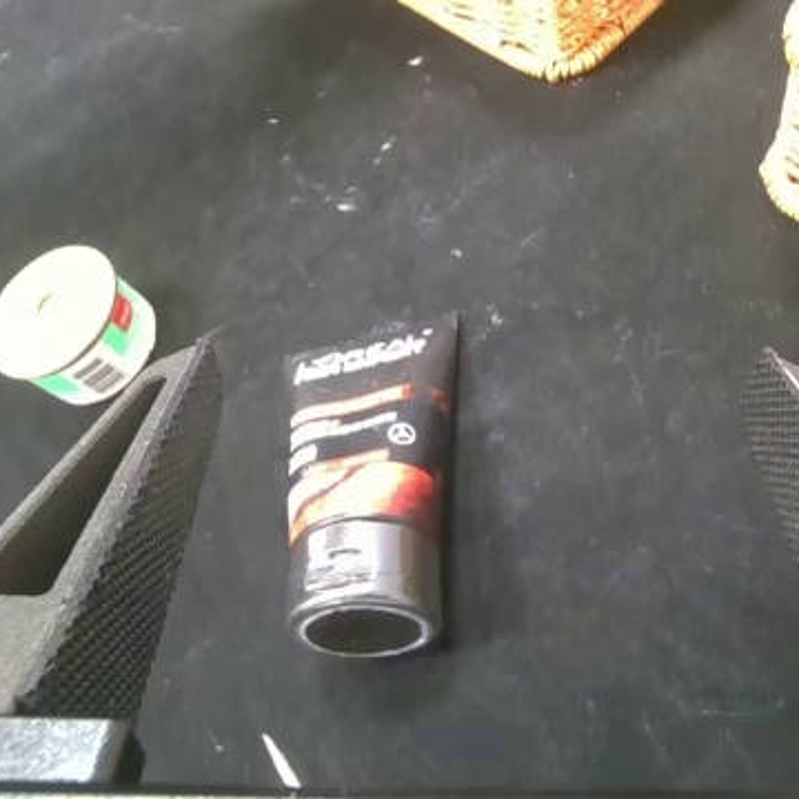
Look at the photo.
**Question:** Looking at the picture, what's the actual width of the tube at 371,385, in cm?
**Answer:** Roughly 5cm.

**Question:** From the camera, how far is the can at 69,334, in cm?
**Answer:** Close to 31cm.

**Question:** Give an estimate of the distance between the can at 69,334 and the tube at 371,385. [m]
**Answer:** Just about 0.14m.

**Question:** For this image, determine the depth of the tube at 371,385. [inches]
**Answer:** Maybe 11in.

